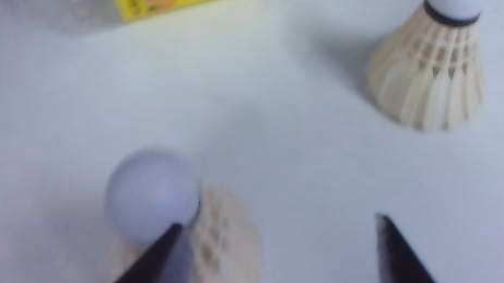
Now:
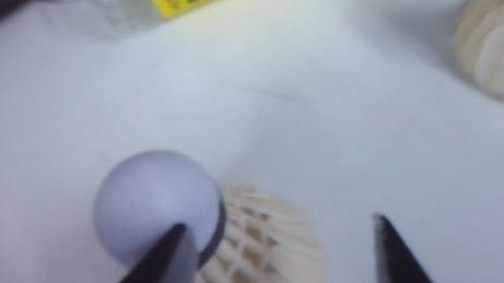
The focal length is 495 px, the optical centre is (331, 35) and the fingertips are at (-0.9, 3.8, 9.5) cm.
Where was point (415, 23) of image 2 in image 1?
[339, 52]
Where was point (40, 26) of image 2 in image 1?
[6, 14]
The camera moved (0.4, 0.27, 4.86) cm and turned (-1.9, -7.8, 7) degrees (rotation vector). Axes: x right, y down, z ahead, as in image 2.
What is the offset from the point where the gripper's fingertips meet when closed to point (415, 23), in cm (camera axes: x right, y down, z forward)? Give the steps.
Same point in image 1: (339, 52)
Lens distortion: small
With the camera's turn undone = (339, 52) rotated by (1.9, 7.8, -7) degrees = (408, 30)
Parallax in x = 408 − 415 = -7 px, too small to triangulate
Estimated depth ≈ 22.9 cm
Right of the camera = (x − centre x) × depth ÷ focal length = (415 − 331) × 22.9 ÷ 495 = 3.9 cm
Down from the camera = (y − centre y) × depth ÷ focal length = (23 − 35) × 22.9 ÷ 495 = -0.6 cm
Offset = (right, down, depth) − fingertips = (3.9, -0.6, 22.9) − (-0.9, 3.8, 9.5) = (4.8, -4.4, 13.4) cm
Between the fingers? no
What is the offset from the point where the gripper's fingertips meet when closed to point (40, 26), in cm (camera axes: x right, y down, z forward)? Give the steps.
Same point in image 1: (6, 14)
Lens distortion: small
With the camera's turn undone = (6, 14) rotated by (1.9, 7.8, -7) degrees = (94, 33)
Parallax in x = 94 − 40 = 54 px
Pixels from centre = 94 − 331 = -237 px
Depth = (focal length × move right − pixels from centre × move ahead) ÷ parallax = (495 × 0.4 − (-237) × 4.86) ÷ 54 = (198 − (-1151.82)) ÷ 54 = 1349.82 ÷ 54 = 25.0 cm
Right of the camera = (x − centre x) × depth ÷ focal length = (40 − 331) × 25.0 ÷ 495 = -14.7 cm
Down from the camera = (y − centre y) × depth ÷ focal length = (26 − 35) × 25.0 ÷ 495 = -0.5 cm
Offset = (right, down, depth) − fingertips = (-14.7, -0.5, 25.0) − (-0.9, 3.8, 9.5) = (-13.8, -4.3, 15.5) cm
Between the fingers? no
